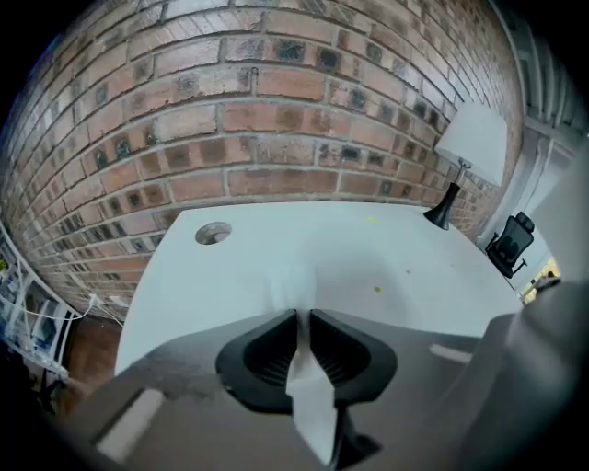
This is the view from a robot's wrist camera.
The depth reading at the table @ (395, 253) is 20.5cm.
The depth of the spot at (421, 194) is 39.4cm.
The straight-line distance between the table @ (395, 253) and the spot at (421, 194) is 39.0cm.
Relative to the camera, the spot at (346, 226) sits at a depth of 24.9cm.
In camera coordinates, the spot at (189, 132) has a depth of 16.4cm.
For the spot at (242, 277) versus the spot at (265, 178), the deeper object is the spot at (265, 178).
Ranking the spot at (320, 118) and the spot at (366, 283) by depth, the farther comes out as the spot at (320, 118).
